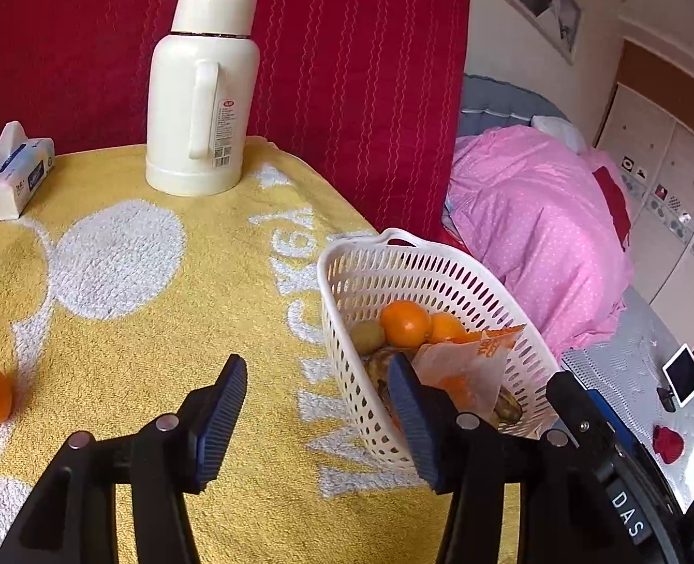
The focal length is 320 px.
> For this image, determine the depth of the pink quilt at pixel <537, 226>. In cm, please. Don't use digits.
Eighty-nine centimetres.
> If I'm looking through this camera, how far away is the cream thermos at pixel <204, 87>? In cm, please. Don't use digits.
Twenty-two centimetres.
> please estimate depth for the white slotted basket at pixel <429, 268>
In cm, please. Don't use digits.
Twenty-six centimetres.
> What depth would a depth sensor at the camera report for the orange-printed plastic bag at pixel <470, 360>? In cm, please. Don't use digits.
Sixteen centimetres.
> dist the brown-green round fruit at pixel <369, 335> to the cream thermos at pixel <204, 87>? In cm, please. Don't use digits.
Twenty-five centimetres.
